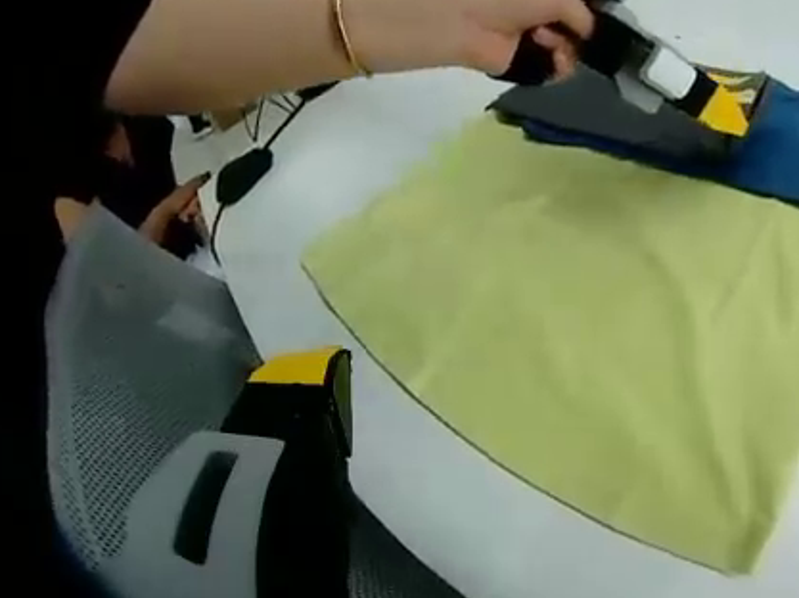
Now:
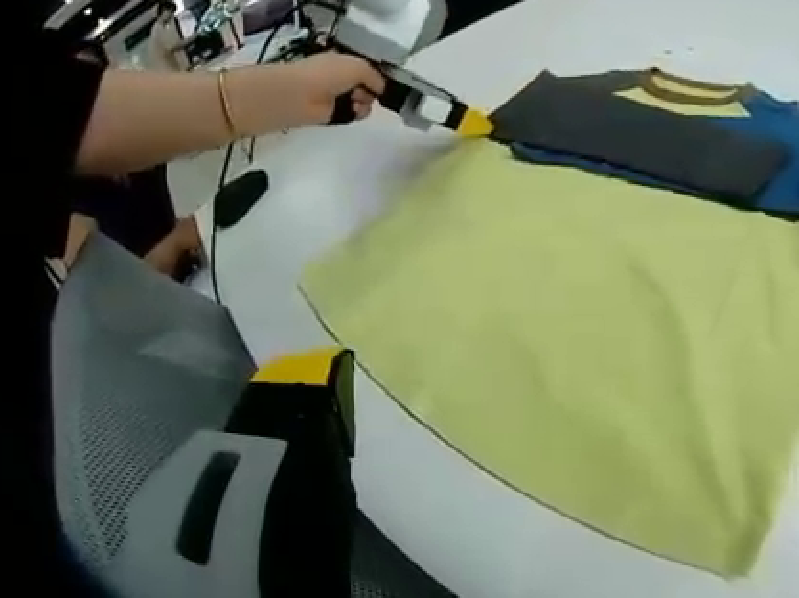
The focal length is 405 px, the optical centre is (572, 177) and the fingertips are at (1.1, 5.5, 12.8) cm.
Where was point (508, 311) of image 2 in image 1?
[515, 291]
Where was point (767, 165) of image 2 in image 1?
[780, 153]
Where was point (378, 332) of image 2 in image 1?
[382, 310]
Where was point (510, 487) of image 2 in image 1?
[509, 473]
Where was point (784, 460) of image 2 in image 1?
[789, 458]
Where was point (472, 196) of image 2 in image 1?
[482, 175]
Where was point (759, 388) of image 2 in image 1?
[767, 378]
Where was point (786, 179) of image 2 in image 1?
out of view
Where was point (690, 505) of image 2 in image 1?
[693, 498]
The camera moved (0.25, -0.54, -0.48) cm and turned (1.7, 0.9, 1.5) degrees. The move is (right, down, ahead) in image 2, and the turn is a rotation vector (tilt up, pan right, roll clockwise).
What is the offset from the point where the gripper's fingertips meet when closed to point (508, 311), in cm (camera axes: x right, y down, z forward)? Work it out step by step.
Same point in image 1: (515, 291)
Lens distortion: small
Without the rotation = (515, 291) rotated by (-1.7, -0.9, -1.5) degrees = (511, 306)
Parallax in y = 306 - 311 = -5 px, too small to triangulate
Depth by eye ≈ 24.3 cm
Right of the camera ≈ -4.0 cm
Down from the camera ≈ 8.5 cm
From the fingertips = (right, down, depth) - fingertips = (-4.0, 8.5, 24.3) - (1.1, 5.5, 12.8) = (-5.1, 3.0, 11.5) cm
If I closed now, would that point be between the fingertips? no
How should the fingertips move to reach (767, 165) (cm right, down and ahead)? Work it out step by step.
Same point in image 1: (780, 153)
Lens distortion: too large to triangulate
Depth by eye ≈ 30.9 cm
Right of the camera ≈ 16.2 cm
Down from the camera ≈ -0.9 cm
From the fingertips = (right, down, depth) - fingertips = (16.2, -0.9, 30.9) - (1.1, 5.5, 12.8) = (15.1, -6.4, 18.1) cm
If I closed now, would that point be between the fingertips? no
